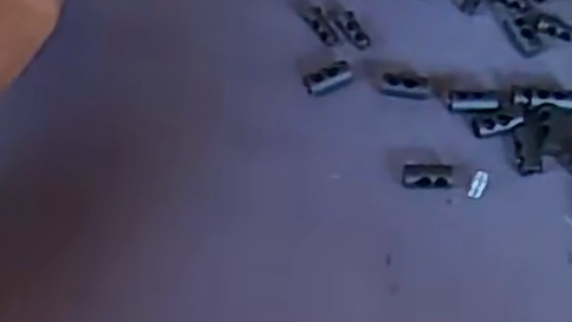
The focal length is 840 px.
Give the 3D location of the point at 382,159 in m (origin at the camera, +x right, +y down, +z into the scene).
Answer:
(0.036, 0.000, 0.314)

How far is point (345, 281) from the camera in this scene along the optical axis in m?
0.30

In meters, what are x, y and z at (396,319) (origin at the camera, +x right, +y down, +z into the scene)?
(0.039, 0.056, 0.294)

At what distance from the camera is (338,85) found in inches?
12.77

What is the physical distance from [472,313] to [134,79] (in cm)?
15.0

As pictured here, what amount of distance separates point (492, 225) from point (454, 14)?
9.1 centimetres

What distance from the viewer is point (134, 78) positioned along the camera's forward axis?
315mm

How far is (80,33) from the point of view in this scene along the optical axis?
0.32m

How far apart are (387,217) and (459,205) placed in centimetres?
2.7

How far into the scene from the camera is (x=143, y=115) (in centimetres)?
31.2

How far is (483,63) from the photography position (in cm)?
33.0

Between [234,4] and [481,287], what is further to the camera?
[234,4]

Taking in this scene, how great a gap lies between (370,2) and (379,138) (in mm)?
61

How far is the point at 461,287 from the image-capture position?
0.972 feet

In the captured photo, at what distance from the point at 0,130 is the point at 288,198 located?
4.14 inches

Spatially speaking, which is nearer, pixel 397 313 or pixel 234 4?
pixel 397 313

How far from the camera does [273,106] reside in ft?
1.05

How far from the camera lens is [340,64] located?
32.5cm

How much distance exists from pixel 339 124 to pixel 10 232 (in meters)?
0.13

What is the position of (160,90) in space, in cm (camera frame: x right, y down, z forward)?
(-4.7, -2.7, 31.6)
